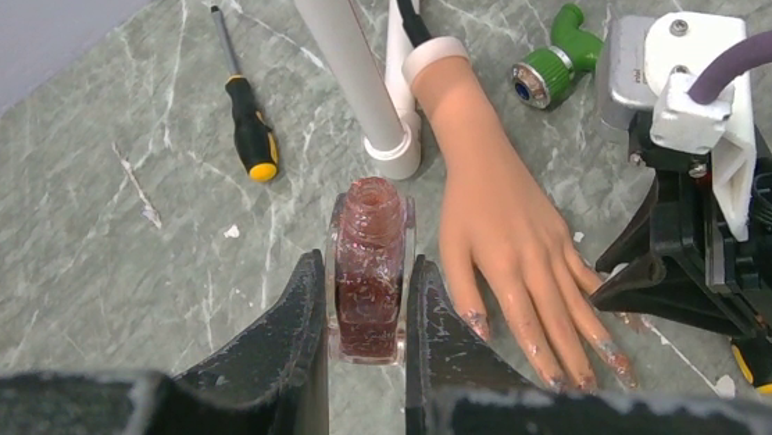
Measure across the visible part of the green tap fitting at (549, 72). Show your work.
Physical size: about 7.1 cm
Edges: (526, 101), (584, 30)
Apparent size = sqrt((584 - 526)^2 + (101 - 30)^2) = 92 px
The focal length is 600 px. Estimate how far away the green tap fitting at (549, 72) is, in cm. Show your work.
Distance = focal length * physical size / apparent size = 600 * 7.1 / 92 = 46.3 cm
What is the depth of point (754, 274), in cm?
21.3
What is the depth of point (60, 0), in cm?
53.6
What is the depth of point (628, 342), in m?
0.38
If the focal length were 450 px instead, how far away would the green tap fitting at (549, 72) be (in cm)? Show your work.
Distance = focal length * physical size / apparent size = 450 * 7.1 / 92 = 34.7 cm
